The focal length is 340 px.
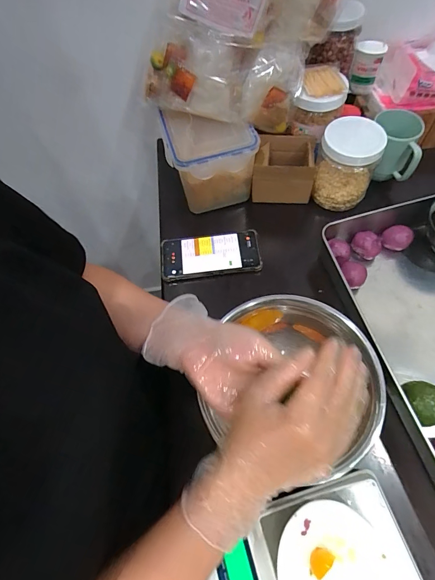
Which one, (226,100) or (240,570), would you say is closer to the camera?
(240,570)

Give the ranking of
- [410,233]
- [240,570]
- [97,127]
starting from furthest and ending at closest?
1. [97,127]
2. [410,233]
3. [240,570]

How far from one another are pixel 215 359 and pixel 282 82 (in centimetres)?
41.7

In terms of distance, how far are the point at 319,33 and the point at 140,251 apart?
2.633 feet

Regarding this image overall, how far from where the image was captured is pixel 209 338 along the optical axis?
0.32 metres

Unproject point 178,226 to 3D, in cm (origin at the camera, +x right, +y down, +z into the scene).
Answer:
(-8.2, -13.5, 71.1)

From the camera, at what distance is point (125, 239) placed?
109.4 cm

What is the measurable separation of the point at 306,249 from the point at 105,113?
453mm

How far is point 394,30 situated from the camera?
0.73 metres

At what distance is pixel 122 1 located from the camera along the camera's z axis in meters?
0.46

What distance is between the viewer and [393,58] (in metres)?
0.61

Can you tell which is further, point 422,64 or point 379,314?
point 422,64

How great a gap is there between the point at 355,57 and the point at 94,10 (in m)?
0.42

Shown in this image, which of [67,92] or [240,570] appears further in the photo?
[67,92]

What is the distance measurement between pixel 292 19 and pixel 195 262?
363 mm

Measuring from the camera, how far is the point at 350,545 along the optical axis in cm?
33.6

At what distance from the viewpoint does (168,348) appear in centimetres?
33.2

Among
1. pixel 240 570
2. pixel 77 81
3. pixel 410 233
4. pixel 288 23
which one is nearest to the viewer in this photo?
pixel 240 570

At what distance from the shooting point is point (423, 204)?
521mm

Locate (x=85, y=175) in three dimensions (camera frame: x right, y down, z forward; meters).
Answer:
(-0.331, -0.288, 0.840)

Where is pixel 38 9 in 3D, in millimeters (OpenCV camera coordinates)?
(-282, -442, 523)

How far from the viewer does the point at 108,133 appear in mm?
660

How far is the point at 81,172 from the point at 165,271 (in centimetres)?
46.4
